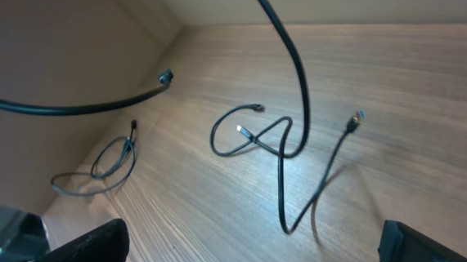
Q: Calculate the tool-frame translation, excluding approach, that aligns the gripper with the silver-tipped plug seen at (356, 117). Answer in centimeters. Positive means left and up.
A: (-15.3, -7.6)
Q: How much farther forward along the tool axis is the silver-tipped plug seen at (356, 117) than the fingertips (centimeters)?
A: 32.3
